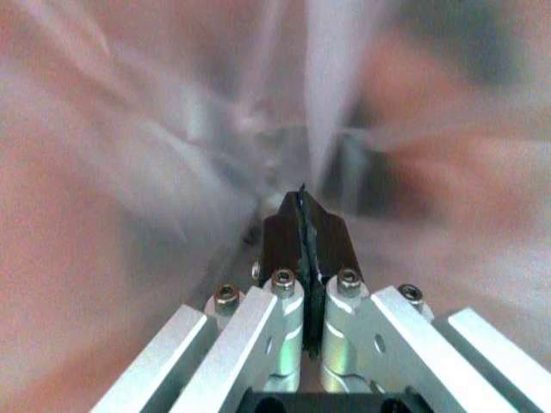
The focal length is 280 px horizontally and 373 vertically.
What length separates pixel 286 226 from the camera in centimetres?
11.9
